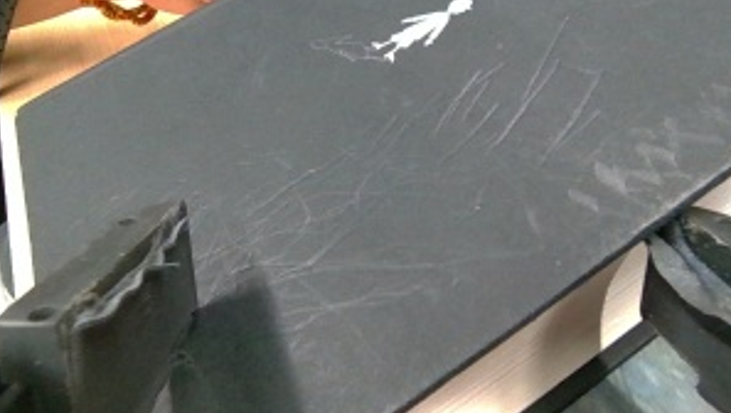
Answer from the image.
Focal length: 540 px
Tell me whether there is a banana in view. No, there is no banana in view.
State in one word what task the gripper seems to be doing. Grasping
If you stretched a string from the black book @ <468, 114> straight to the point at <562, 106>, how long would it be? 0.017 meters
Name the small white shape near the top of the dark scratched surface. a human figure
